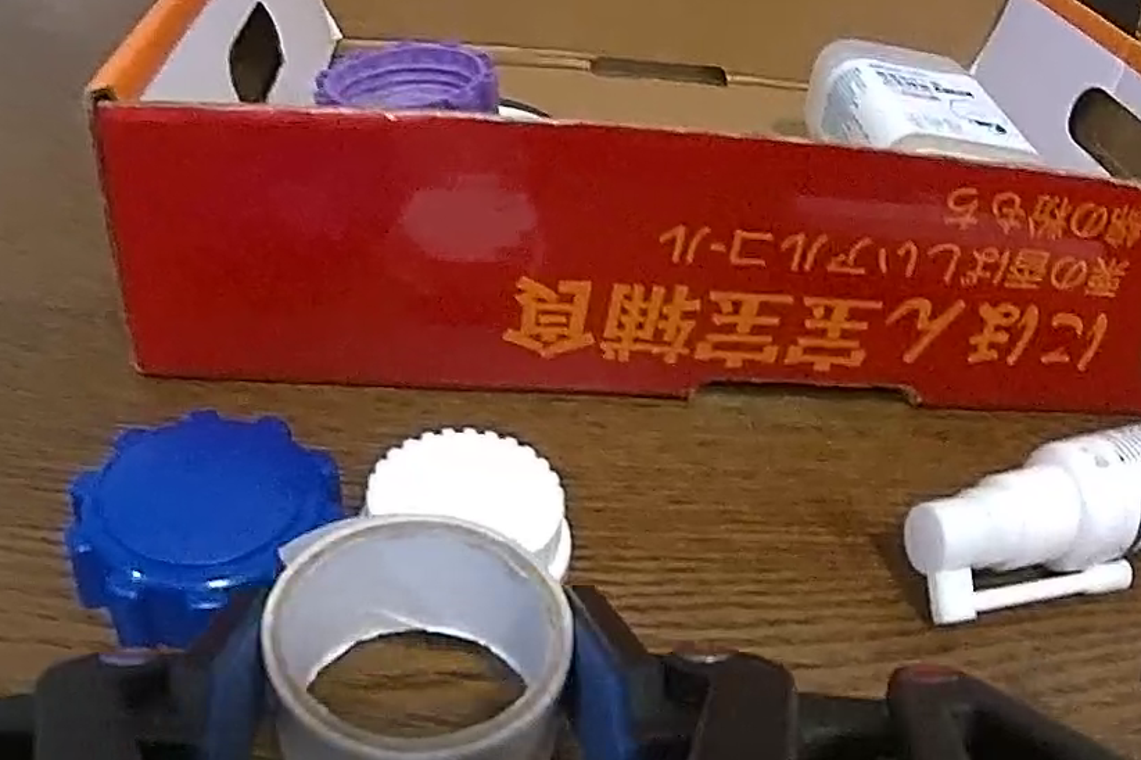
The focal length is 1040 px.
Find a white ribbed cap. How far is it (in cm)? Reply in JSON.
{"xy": [463, 473], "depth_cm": 19.9}
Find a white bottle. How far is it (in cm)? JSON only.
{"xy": [1094, 498], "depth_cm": 18.4}
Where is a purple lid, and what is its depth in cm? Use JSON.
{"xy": [416, 72], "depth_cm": 30.9}
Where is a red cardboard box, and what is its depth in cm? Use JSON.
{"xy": [639, 242], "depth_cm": 21.7}
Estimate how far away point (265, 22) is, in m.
0.331
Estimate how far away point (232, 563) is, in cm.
17.7
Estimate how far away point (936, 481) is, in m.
0.224
